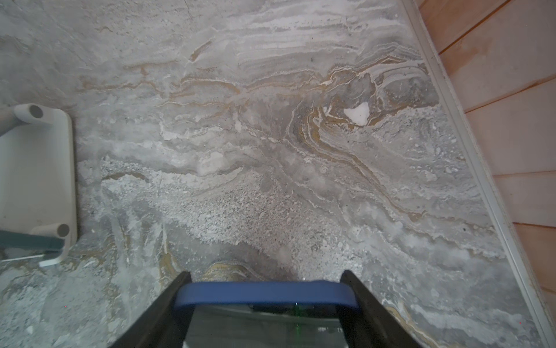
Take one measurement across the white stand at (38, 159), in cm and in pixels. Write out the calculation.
Physical size: about 10.8 cm
Opposite edges: (38, 105), (38, 257)
Size in pixels = 257 - 105 = 152 px
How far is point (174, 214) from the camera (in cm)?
16.2
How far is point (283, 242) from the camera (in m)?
0.159
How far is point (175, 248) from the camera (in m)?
0.160
